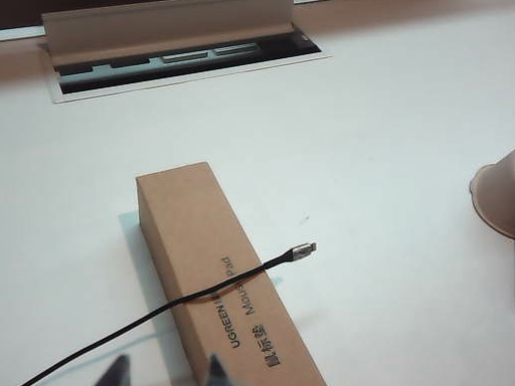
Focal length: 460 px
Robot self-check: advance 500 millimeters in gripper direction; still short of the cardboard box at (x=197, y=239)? no
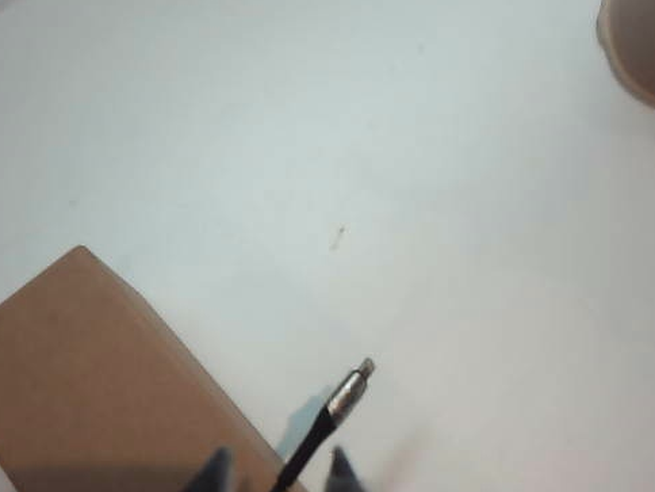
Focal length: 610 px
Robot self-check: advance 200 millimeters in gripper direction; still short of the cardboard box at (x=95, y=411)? no
